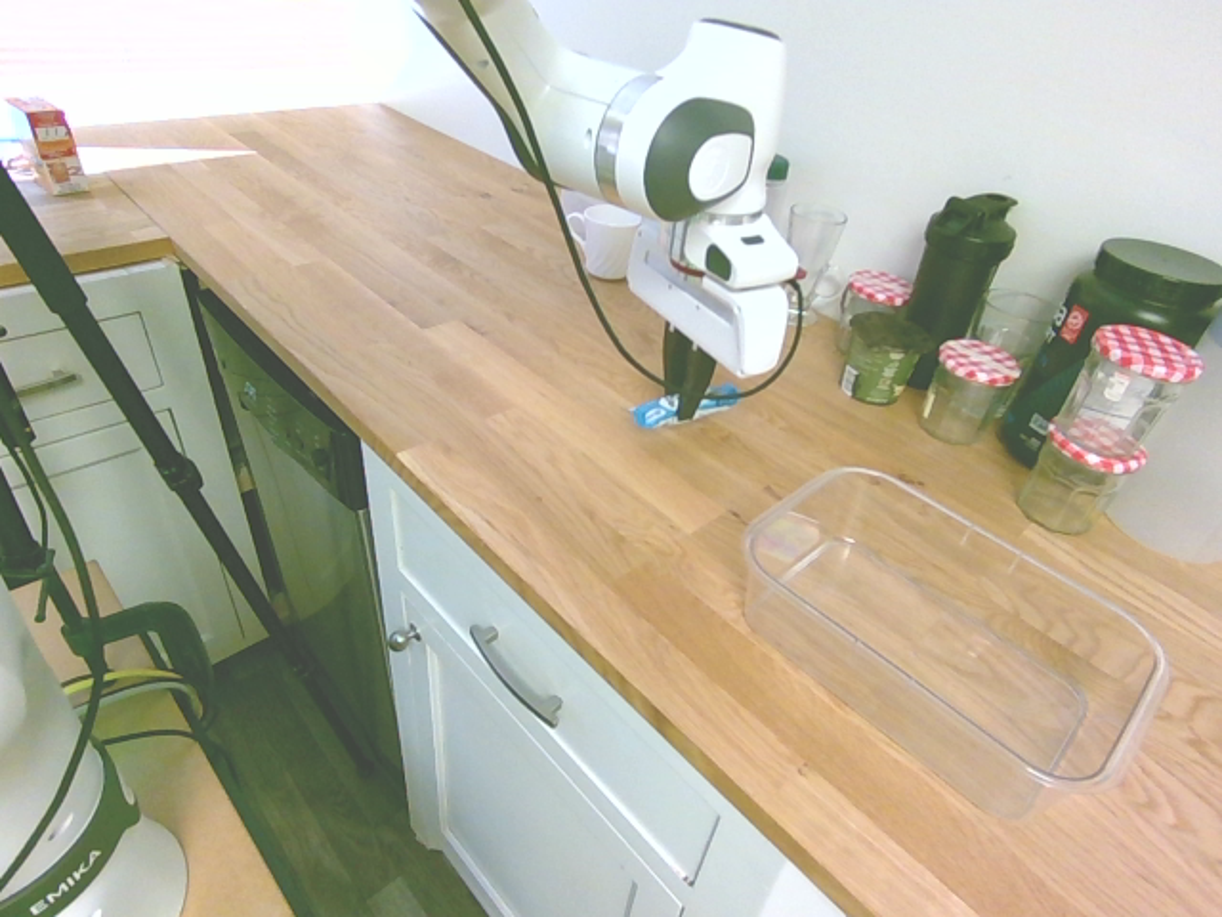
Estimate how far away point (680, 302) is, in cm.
67.2
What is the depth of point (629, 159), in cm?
49.7
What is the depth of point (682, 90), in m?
0.487
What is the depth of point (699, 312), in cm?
65.0
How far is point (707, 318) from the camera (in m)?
0.642
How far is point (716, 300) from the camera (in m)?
0.628
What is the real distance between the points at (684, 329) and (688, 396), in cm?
6.9
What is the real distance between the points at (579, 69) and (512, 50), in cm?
5.3
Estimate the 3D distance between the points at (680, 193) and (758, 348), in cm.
15.2
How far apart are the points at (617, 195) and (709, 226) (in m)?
0.098
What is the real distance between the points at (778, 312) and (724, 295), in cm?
4.5
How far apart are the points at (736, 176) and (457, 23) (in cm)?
21.0
